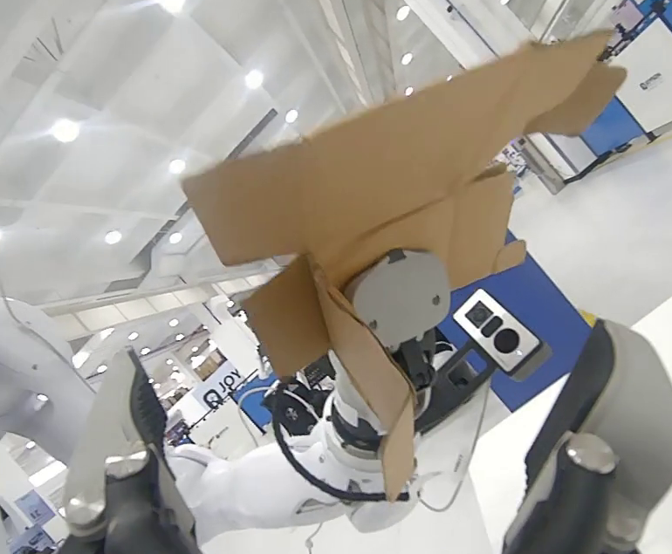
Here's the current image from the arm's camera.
1. Can you tell how far point [622, 124] is from the camera?
5.05 meters
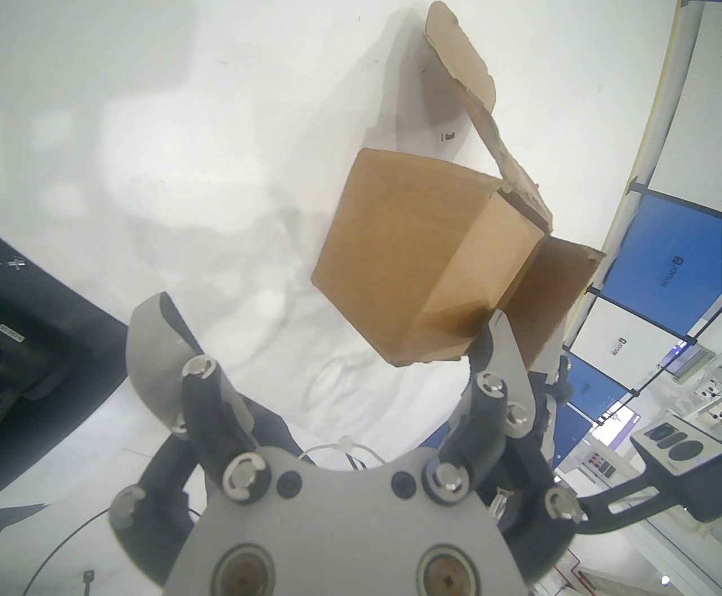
2. Can you tell how far point [295, 463] is from the camera?
0.06 meters
